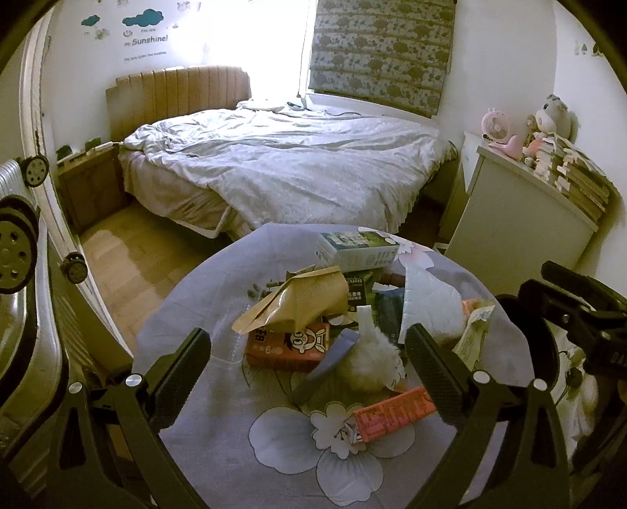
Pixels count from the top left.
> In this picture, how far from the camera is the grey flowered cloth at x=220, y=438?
~6.9in
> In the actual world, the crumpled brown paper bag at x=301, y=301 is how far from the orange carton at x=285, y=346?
~1.9in
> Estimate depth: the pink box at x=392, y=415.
~6.7in
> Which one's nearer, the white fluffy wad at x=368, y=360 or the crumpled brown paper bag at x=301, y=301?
the white fluffy wad
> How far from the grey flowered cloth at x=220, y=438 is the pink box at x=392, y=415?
~6.4in
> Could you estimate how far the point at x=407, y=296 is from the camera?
~10.4in
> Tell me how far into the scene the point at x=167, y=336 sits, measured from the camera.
~9.6in
